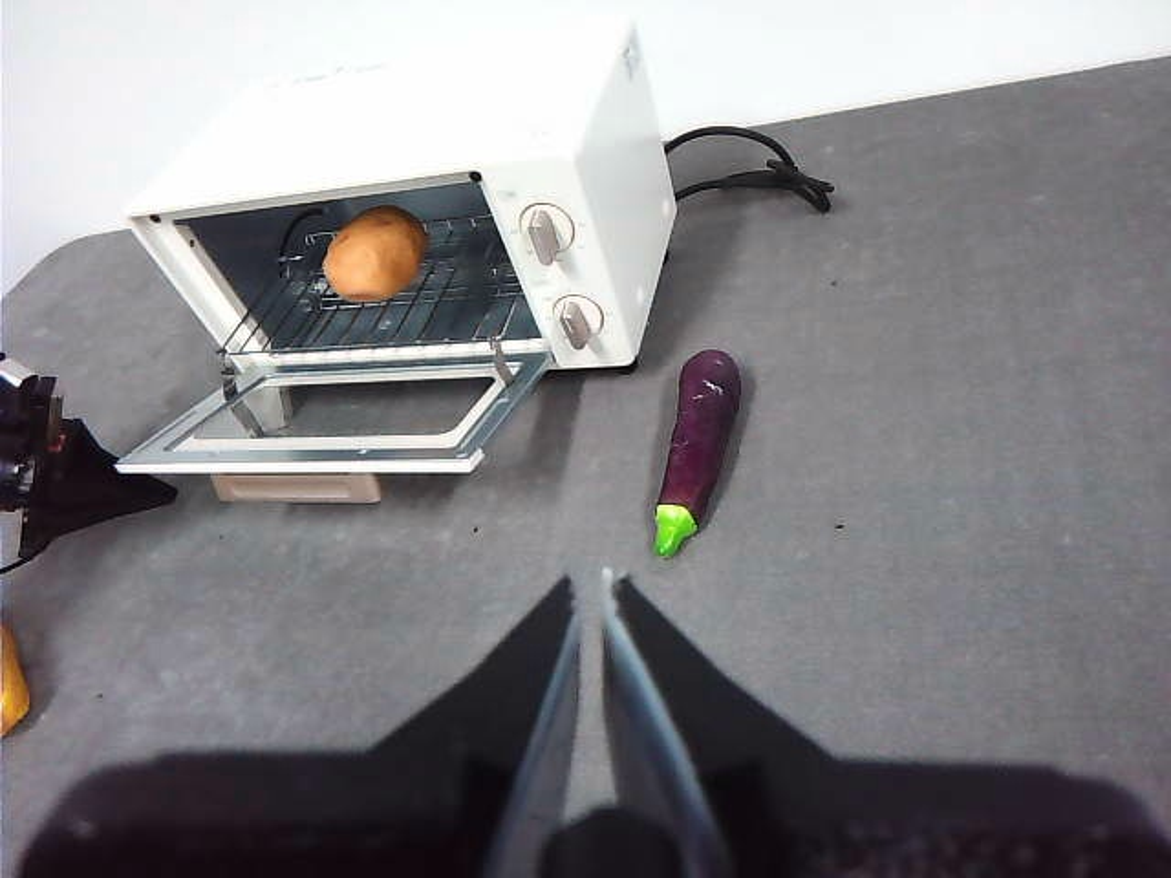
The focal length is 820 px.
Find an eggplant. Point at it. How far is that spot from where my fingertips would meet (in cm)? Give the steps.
Where the fingertips would meet: pixel (599, 595), depth ≈ 13.4 cm
Eggplant: pixel (709, 375), depth ≈ 56.9 cm
Ahead = object depth - fingertip depth = 56.9 - 13.4 = 43.5 cm
Right of the fingertips ≈ 7.5 cm
Down from the fingertips ≈ -6.7 cm
Total distance = √(ahead² + right² + down²) = √(43.5² + 7.5² + (-6.7)²) = 44.6 cm
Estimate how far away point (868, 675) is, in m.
0.44
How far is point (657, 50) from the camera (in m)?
0.83
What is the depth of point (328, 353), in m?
0.68
